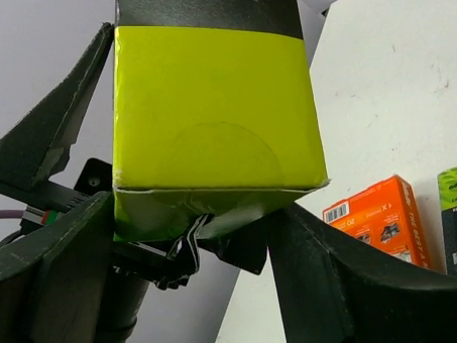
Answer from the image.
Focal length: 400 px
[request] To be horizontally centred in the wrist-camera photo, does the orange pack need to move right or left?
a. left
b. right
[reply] a.
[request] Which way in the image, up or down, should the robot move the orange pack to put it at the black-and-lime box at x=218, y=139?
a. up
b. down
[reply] a.
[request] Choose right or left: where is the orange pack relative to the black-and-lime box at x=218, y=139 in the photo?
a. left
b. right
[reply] b.
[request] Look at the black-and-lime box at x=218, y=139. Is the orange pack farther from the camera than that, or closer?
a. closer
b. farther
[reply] b.
